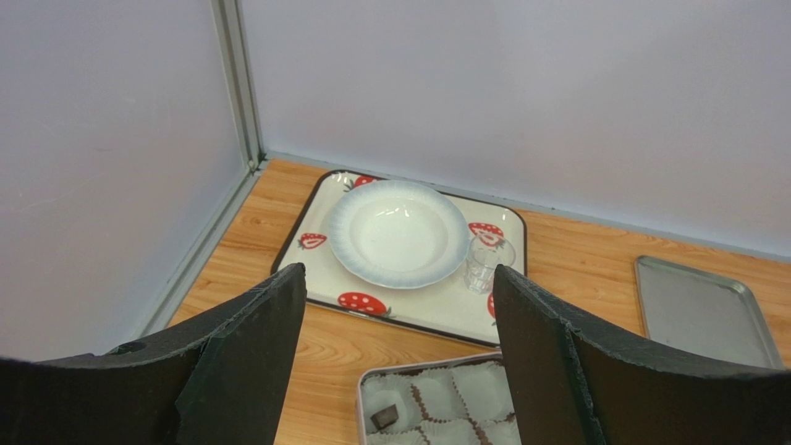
Operator: In this gripper camera view, is the white bowl at 399,237 too wide to fit between fingers that open to 31 cm?
(A) No (B) Yes
Robot: A
Operator: which direction does the strawberry-print tray at 440,309 need to be dragged to reach the metal tray at 701,311, right or left?
(A) left (B) right
Robot: B
Operator: If the white bowl at 399,237 stays put, which way does the metal tray at 701,311 go to reach it, right or left?
(A) right (B) left
Robot: B
